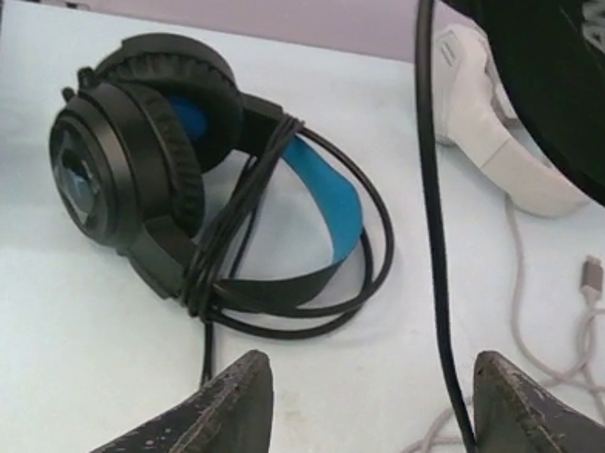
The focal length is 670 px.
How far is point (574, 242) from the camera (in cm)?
59.5
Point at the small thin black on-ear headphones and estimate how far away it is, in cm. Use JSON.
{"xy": [156, 119], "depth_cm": 36.2}
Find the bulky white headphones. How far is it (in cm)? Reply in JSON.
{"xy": [474, 108], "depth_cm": 55.1}
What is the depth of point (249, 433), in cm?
12.1
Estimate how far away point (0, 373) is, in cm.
34.4
